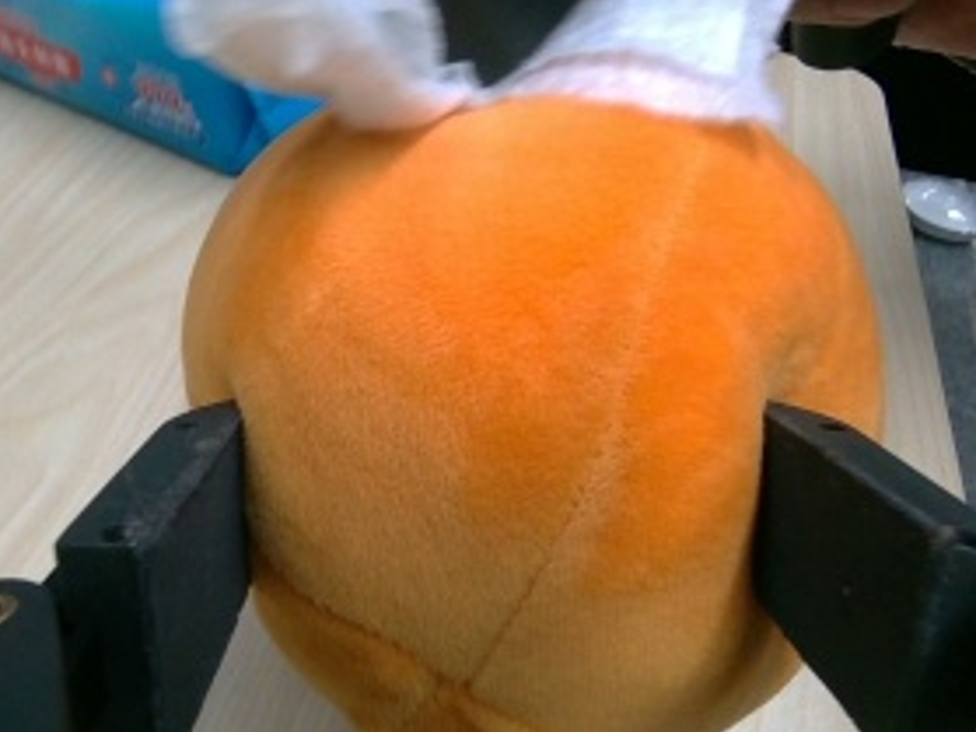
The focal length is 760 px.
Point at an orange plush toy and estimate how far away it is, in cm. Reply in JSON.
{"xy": [529, 274], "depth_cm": 7.8}
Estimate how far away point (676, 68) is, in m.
0.103
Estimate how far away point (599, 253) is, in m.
0.083
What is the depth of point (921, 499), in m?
0.070
